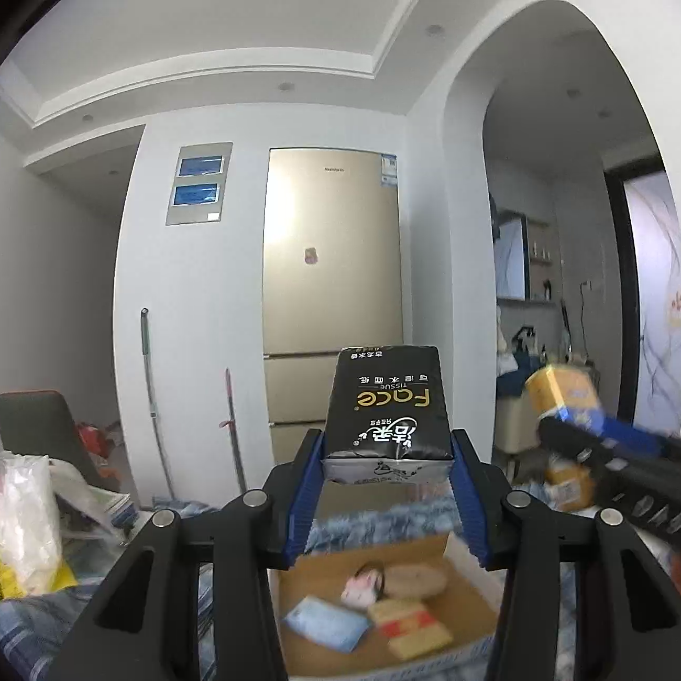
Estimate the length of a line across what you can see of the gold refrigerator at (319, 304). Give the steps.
True size ≈ 51.0 cm
Opposite edges: (263, 306), (401, 302)
Apparent size = √((401 - 263)² + (306 - 302)²) = 138 px
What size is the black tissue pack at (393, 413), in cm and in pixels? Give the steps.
True size ≈ 4.3 cm
Opposite edges: (328, 415), (446, 413)
Apparent size = √((446 - 328)² + (415 - 413)²) = 118 px
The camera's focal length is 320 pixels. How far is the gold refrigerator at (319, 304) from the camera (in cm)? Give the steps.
Distance from the camera = focal length × true size / apparent size = 320 × 51.0 / 138 = 118.3 cm
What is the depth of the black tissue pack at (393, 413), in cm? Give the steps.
Distance from the camera = focal length × true size / apparent size = 320 × 4.3 / 118 = 11.7 cm
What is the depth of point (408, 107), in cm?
159.6
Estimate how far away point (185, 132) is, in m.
1.279
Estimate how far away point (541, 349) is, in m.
2.062
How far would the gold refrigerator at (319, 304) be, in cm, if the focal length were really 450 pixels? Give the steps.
Distance from the camera = focal length × true size / apparent size = 450 × 51.0 / 138 = 166.3 cm
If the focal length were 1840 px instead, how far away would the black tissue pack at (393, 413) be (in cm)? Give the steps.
Distance from the camera = focal length × true size / apparent size = 1840 × 4.3 / 118 = 67.1 cm
